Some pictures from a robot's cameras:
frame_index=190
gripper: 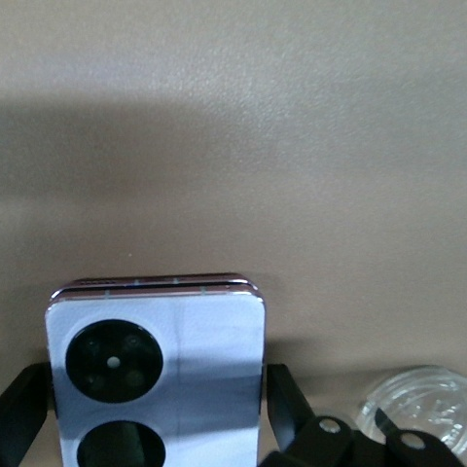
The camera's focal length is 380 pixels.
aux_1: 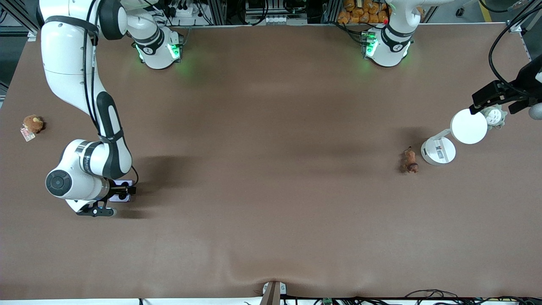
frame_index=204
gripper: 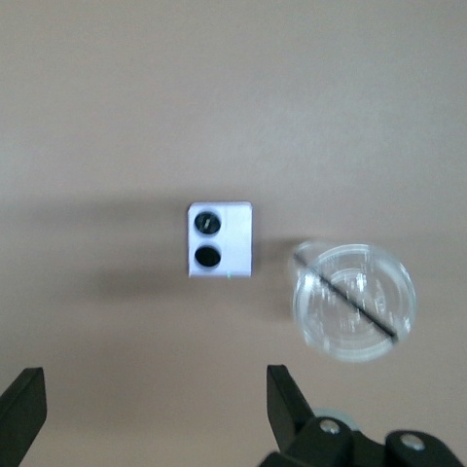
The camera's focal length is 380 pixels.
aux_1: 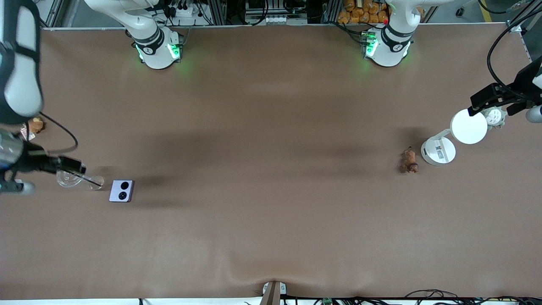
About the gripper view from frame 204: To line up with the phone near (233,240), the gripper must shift right.
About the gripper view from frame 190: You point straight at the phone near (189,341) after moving 0.013 meters right and 0.028 meters up.
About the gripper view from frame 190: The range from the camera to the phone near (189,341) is 0.128 meters.
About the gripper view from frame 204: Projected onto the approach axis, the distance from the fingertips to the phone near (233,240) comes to 0.284 meters.
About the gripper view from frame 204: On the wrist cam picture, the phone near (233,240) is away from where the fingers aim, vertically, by 0.020 meters up.
